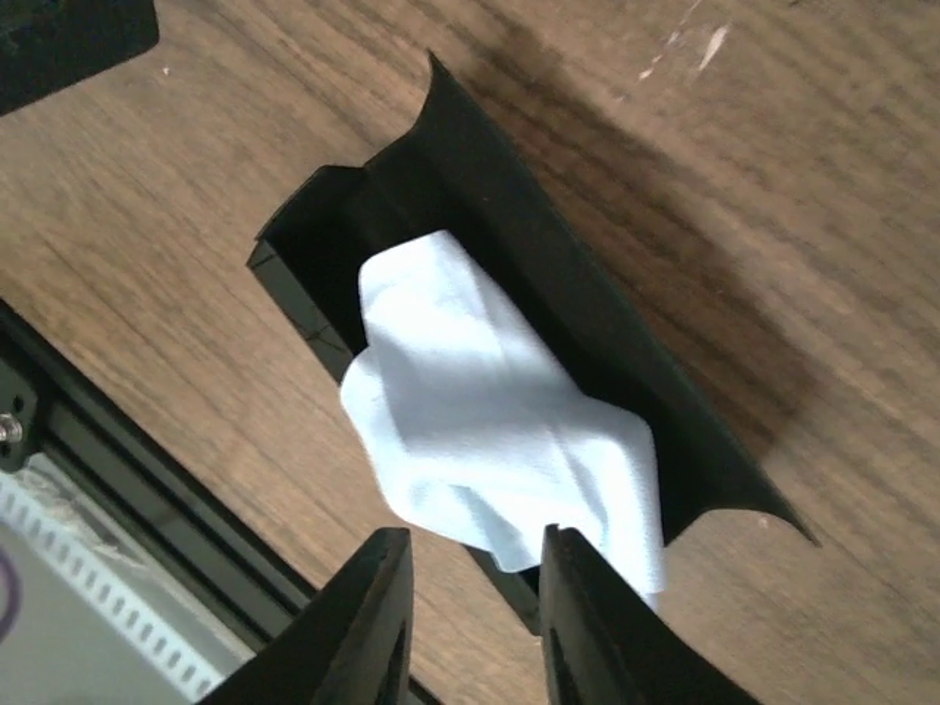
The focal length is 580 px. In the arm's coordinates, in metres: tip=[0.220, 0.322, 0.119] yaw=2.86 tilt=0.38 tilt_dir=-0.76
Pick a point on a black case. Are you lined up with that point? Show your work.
Black case: pixel (456, 176)
Going straight down, the gripper lands at: (565, 403)
Gap right in the image ≈ -0.043 m
Gap up in the image ≈ 0.063 m
Image right, in the arm's axes = (cos(yaw), sin(yaw)) = (cos(2.86), sin(2.86)) = (-0.961, 0.278)
Image up, in the arm's axes = (-sin(yaw), cos(yaw)) = (-0.278, -0.961)
Move = gap right · image right + gap up · image up = -0.043 · (-0.961, 0.278) + 0.063 · (-0.278, -0.961) = (0.024, -0.072) m
Target = tip + move = (0.220, 0.322) + (0.024, -0.072) = (0.244, 0.250) m
Distance to move = √(0.024² + (-0.072)²) = 0.076 m
Lined up (within 0.02 m)? 0.076 ≥ 0.02, so no
